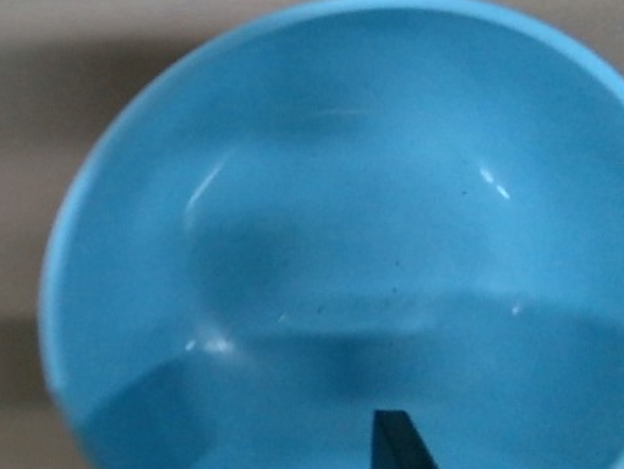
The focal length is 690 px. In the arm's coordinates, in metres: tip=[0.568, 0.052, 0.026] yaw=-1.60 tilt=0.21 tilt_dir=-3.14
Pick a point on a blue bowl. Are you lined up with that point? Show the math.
Blue bowl: at (381, 200)
Going straight down, the gripper lands at: (178, 415)
Offset right in the image ≈ 0.053 m
Offset up in the image ≈ 0.048 m
Image right, in the arm's axes = (cos(yaw), sin(yaw)) = (cos(-1.60), sin(-1.60)) = (-0.029, -1.000)
Image up, in the arm's axes = (-sin(yaw), cos(yaw)) = (1.000, -0.029)
Move = offset right * image right + offset up * image up = 0.053 * (-0.029, -1.000) + 0.048 * (1.000, -0.029) = (0.046, -0.054) m
Goal = tip + move = (0.568, 0.052) + (0.046, -0.054) = (0.614, -0.002) m
Length of the move = sqrt(0.046^2 + (-0.054)^2) = 0.071 m
Lined up (within 0.02 m)? 0.071 >= 0.02, so no
